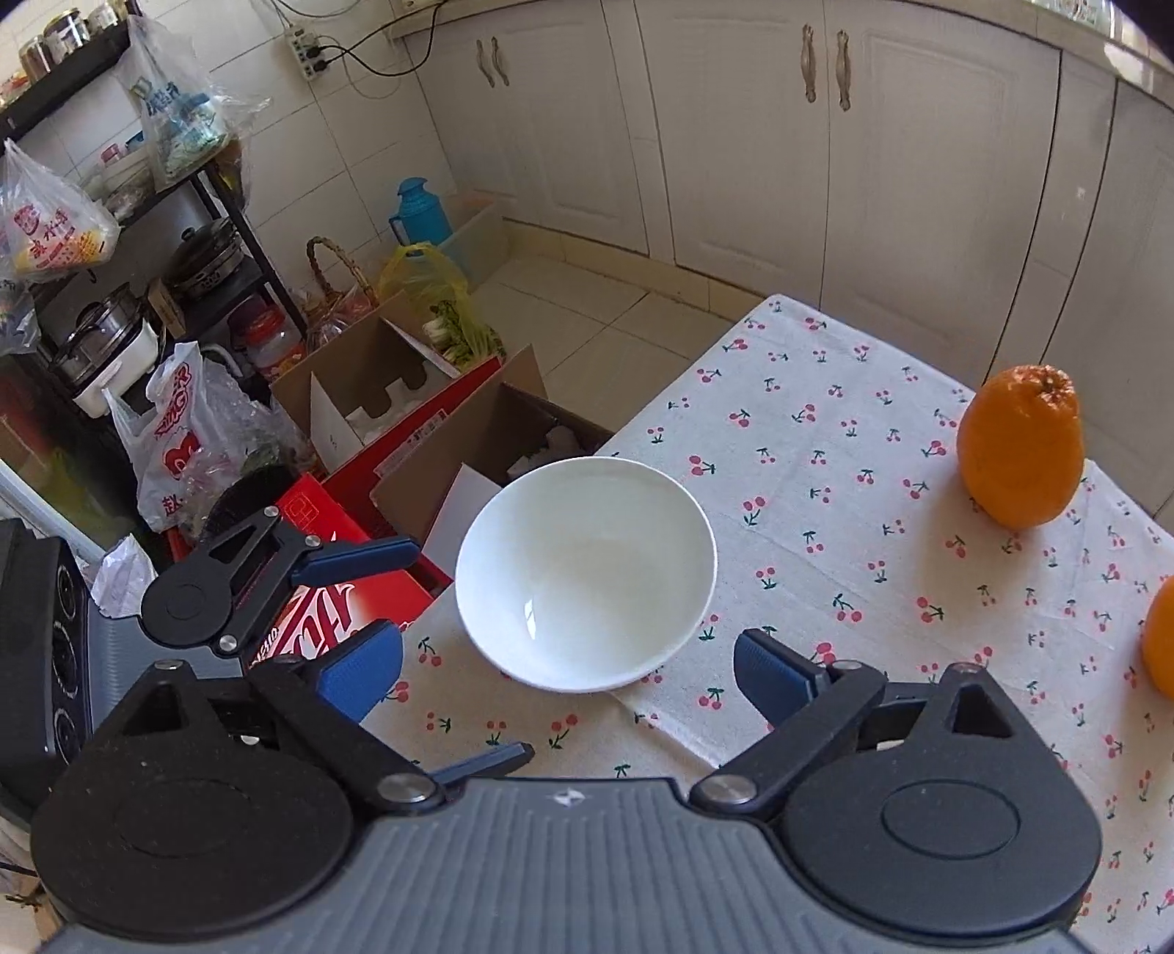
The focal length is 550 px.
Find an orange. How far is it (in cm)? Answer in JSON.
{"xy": [1021, 442], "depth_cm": 20.0}
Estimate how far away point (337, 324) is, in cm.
108.0
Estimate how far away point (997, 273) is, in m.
0.623
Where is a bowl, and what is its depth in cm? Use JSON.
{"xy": [588, 568], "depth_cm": 26.9}
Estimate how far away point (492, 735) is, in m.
0.248
